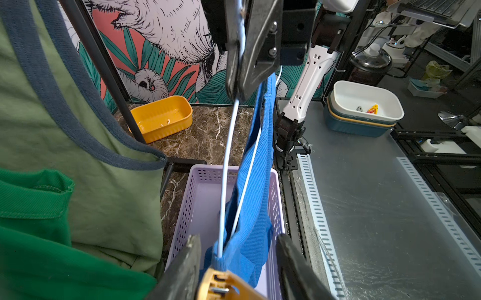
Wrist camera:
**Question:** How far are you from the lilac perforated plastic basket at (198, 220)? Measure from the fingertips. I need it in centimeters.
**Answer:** 43.2

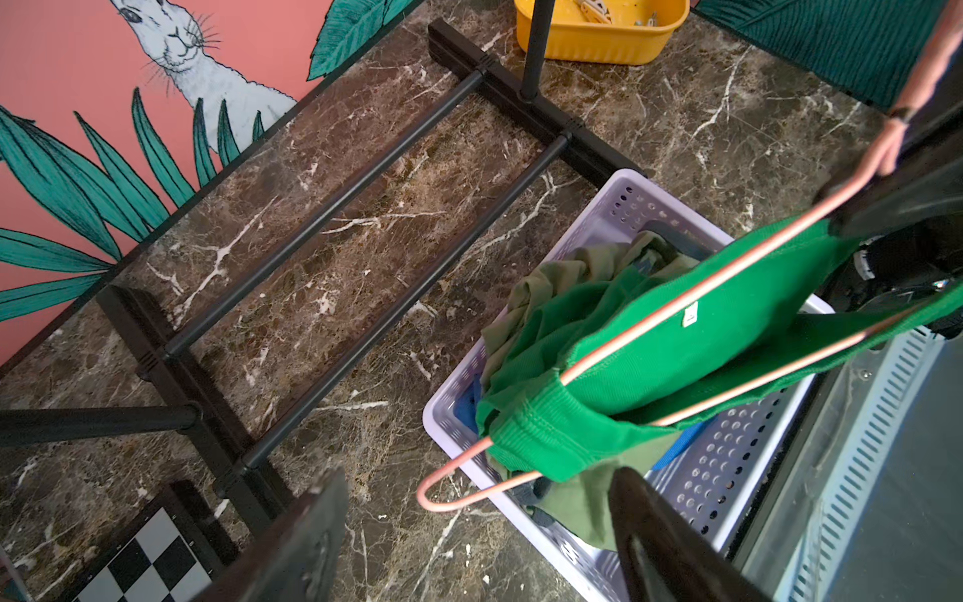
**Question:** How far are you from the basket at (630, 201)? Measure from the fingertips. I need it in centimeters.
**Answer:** 38.4

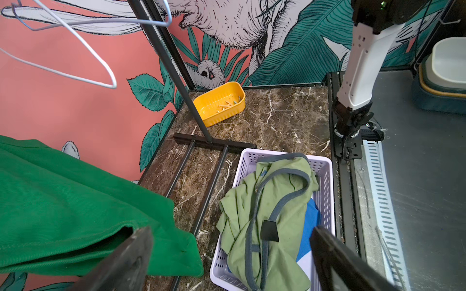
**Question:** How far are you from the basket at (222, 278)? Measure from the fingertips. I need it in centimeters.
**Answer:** 38.5

